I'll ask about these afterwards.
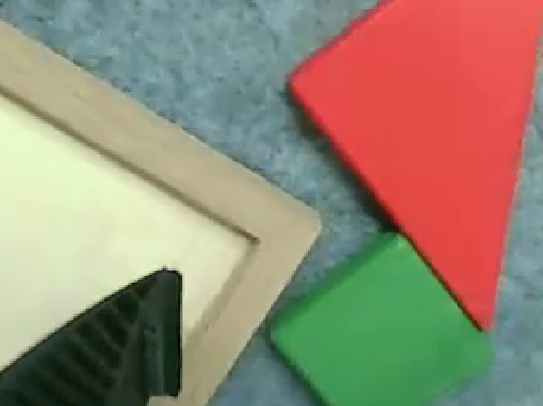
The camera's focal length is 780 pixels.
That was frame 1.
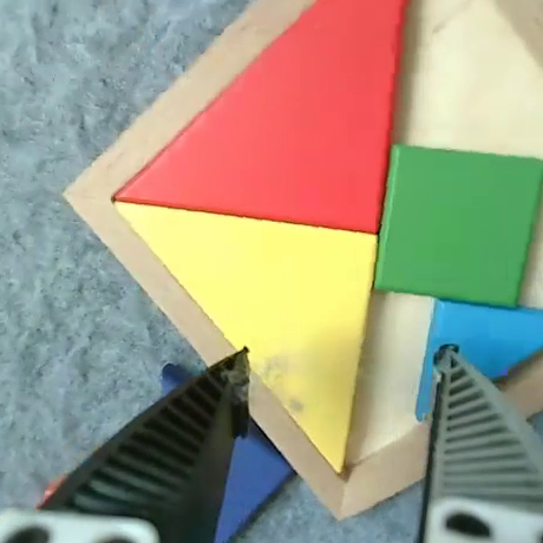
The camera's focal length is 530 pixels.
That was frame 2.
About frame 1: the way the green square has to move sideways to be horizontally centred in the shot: left.
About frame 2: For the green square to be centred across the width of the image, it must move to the left.
